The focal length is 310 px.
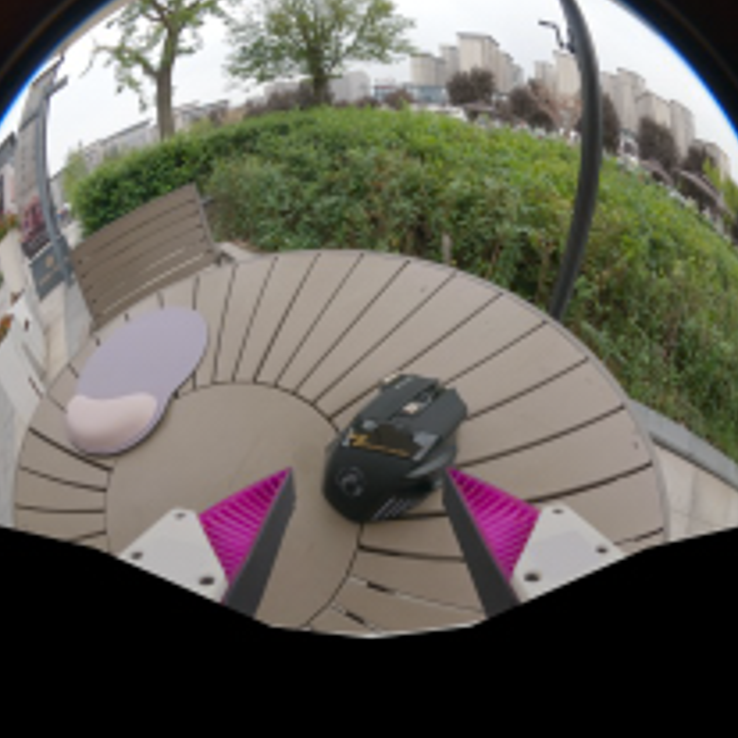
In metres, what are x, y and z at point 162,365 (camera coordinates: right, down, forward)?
(-0.243, -0.002, 0.308)

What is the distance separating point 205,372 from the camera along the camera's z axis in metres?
0.30

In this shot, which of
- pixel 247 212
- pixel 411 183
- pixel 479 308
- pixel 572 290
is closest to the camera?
pixel 479 308

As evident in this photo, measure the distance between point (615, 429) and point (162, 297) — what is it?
63.7 cm

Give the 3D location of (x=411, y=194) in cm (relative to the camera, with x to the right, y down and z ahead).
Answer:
(24.5, -99.6, 157.6)

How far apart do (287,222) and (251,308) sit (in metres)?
2.04

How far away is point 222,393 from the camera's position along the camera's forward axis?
0.28 m

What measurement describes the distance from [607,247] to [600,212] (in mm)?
188

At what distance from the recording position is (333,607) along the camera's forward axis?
158 millimetres

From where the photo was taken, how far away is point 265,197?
78.17 inches

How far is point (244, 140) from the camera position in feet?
8.44

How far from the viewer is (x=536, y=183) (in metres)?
1.12

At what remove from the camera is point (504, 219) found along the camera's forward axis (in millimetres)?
1195

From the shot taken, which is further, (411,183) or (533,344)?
(411,183)

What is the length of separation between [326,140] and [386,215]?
1.27m

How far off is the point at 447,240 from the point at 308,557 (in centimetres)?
161.2

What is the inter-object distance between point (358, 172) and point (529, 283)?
4.037ft

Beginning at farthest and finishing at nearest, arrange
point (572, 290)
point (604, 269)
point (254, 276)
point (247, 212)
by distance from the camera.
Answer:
point (247, 212) > point (604, 269) > point (572, 290) > point (254, 276)

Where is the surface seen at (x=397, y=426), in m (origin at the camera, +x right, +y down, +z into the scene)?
(0.019, 0.039, 0.208)

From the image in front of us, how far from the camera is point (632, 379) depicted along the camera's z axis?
109.4 cm

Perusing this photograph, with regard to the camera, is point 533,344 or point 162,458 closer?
point 162,458

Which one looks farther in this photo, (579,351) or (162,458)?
(579,351)

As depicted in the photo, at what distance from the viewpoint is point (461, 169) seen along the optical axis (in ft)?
4.69
